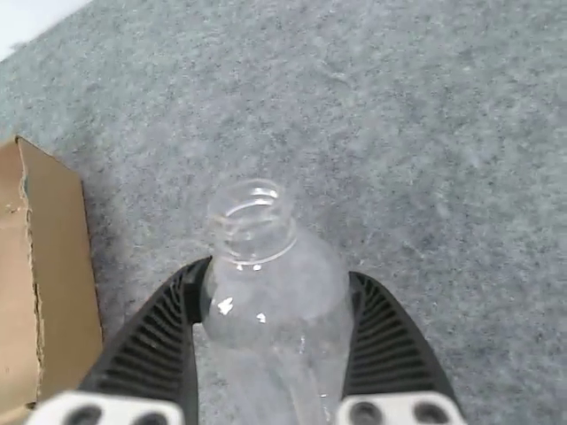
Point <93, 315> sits 23.4 centimetres from the camera.
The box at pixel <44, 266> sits 20.9 centimetres from the camera.
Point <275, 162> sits 25.3 centimetres from the camera.
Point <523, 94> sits 22.7 centimetres from the camera.
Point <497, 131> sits 22.3 centimetres from the camera.
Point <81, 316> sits 22.3 centimetres from the camera.
